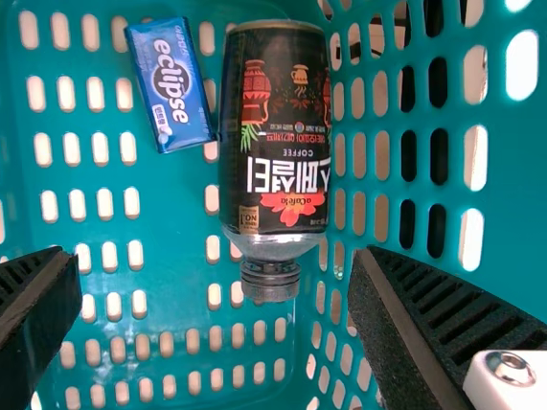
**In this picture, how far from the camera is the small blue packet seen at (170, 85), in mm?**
Looks like 223 mm.

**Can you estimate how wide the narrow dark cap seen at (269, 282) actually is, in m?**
Approximately 0.025 m.

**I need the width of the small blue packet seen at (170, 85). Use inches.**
My estimate is 1.4 in.

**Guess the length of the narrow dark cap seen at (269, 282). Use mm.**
About 36 mm, I think.

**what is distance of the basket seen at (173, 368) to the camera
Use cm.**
It's about 29.1 cm away.

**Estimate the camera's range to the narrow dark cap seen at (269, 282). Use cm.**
About 23.4 cm from the camera.

